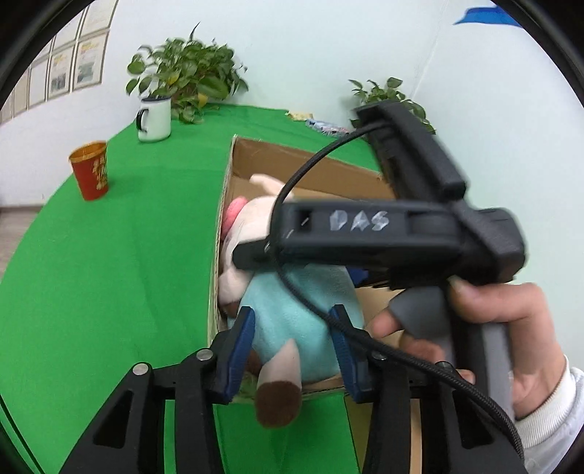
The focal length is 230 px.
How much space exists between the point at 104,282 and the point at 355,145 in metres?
0.887

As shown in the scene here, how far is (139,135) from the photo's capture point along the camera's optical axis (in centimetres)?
37.7

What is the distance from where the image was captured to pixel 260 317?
0.113m

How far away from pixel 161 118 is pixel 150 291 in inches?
16.52

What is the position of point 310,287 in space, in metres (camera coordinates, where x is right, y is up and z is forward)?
(0.010, -0.020, 0.119)

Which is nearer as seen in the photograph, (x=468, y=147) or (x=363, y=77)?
(x=468, y=147)

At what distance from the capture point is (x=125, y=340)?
0.150 metres

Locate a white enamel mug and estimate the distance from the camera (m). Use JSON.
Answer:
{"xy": [155, 119], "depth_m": 0.370}

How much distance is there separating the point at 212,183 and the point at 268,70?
96.6 centimetres

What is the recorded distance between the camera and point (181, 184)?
0.324 meters

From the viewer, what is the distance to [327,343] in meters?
0.107

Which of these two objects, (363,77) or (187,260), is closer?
(187,260)

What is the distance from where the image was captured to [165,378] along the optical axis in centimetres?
6.3

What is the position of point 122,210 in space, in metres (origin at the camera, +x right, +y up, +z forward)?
(-0.242, 0.057, 0.250)

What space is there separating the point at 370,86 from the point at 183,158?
114.3cm

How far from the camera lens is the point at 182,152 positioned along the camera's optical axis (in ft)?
1.321

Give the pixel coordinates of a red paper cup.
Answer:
(89, 171)

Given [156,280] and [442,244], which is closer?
[442,244]

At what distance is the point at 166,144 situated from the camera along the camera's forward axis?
0.412 meters
